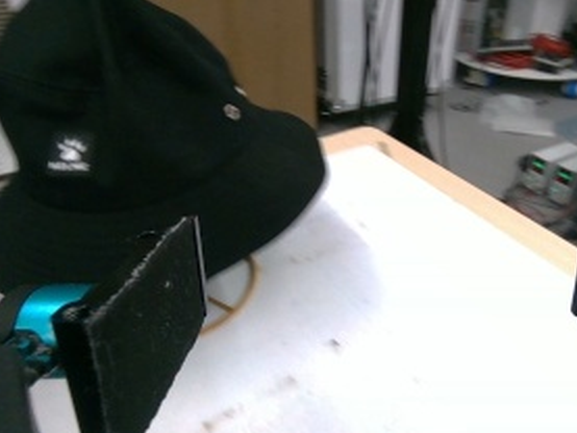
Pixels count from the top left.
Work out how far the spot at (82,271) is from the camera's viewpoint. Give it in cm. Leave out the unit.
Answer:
32
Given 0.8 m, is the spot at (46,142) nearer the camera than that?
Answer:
Yep.
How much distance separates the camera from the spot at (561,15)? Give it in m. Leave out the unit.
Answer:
2.72
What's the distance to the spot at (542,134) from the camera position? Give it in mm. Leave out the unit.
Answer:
2158
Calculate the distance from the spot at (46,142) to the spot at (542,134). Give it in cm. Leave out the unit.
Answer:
237
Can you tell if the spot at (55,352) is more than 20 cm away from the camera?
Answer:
Nope.
